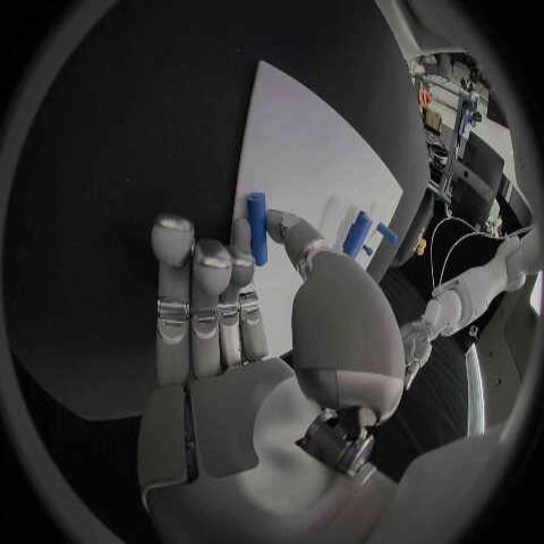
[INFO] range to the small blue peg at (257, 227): 12.1 cm.
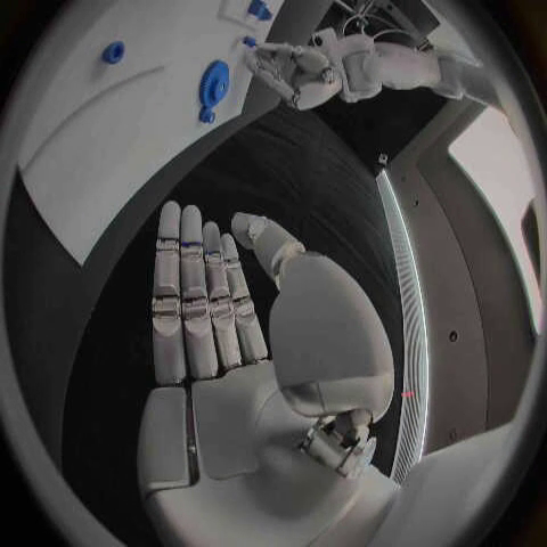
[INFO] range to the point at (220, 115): 22.1 cm.
